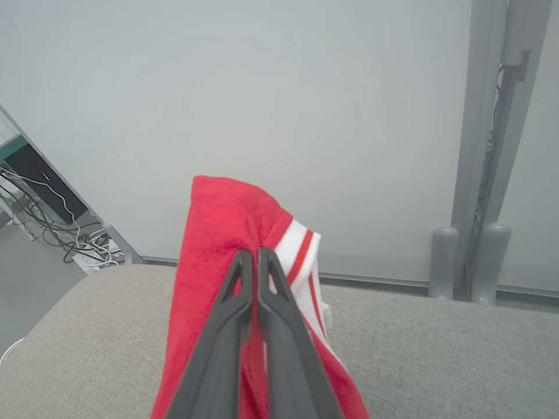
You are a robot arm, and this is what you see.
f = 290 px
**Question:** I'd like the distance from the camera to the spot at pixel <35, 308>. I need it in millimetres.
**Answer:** 994

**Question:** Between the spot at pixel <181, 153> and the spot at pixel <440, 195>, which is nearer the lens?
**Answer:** spot at pixel <440, 195>

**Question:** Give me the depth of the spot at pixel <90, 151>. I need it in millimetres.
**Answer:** 665

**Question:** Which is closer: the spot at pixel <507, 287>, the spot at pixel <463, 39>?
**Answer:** spot at pixel <463, 39>

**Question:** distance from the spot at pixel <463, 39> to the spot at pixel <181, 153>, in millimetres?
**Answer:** 467

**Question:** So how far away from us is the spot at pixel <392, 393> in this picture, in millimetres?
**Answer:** 266

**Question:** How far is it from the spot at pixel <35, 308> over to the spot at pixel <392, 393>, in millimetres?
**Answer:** 1283

